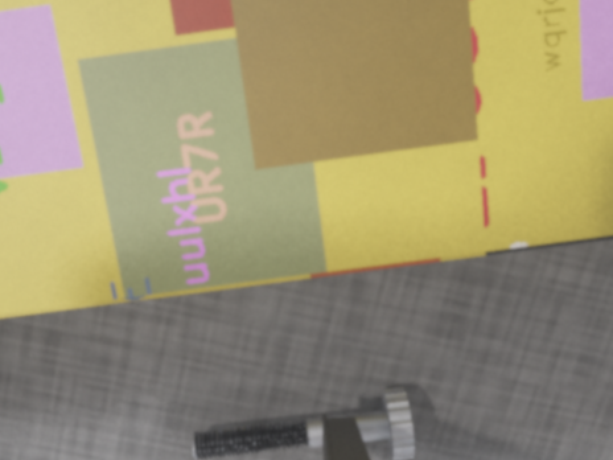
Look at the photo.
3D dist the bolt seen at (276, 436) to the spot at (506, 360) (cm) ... 4.3
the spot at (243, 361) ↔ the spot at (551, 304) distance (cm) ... 5.5
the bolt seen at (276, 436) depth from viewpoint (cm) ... 12.9
